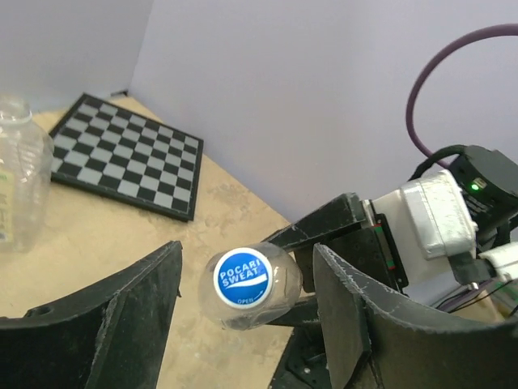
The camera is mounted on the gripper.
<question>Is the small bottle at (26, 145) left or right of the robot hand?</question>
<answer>left</answer>
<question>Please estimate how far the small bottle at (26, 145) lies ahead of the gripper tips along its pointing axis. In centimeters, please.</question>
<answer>21</answer>
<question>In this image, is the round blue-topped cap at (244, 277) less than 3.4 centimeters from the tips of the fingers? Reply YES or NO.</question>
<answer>YES.</answer>
